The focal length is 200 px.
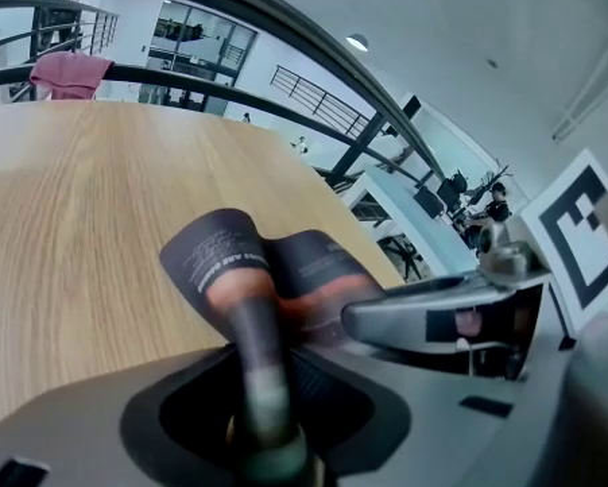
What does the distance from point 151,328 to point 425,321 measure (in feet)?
0.49

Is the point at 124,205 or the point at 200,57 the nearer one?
the point at 124,205

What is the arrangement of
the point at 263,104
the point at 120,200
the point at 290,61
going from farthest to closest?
the point at 290,61 → the point at 263,104 → the point at 120,200

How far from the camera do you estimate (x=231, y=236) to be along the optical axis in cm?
11.2

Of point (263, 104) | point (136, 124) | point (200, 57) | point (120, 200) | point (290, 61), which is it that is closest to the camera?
point (120, 200)

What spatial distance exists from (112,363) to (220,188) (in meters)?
0.18

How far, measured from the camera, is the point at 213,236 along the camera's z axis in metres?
0.11

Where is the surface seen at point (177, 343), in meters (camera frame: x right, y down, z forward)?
(-0.068, 0.057, 0.092)

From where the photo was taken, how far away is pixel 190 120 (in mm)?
250

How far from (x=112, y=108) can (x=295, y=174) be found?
0.952 feet

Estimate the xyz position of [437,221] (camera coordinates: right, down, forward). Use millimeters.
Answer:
(665, -104, 961)

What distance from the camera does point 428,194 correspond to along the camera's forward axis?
89.7cm

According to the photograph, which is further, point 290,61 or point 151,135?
point 290,61

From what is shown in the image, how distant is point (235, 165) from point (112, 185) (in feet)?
0.48

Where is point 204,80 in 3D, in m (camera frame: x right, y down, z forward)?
(-0.188, -0.342, 0.317)

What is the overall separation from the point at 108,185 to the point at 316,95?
22.402ft

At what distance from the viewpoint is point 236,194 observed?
0.20 meters

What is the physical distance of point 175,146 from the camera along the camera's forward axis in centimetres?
19.2

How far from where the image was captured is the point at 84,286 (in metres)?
0.07

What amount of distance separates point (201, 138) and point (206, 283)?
0.23 m

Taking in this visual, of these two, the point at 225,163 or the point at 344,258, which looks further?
the point at 225,163

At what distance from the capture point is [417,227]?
27.89 inches

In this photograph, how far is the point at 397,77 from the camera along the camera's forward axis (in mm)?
3944
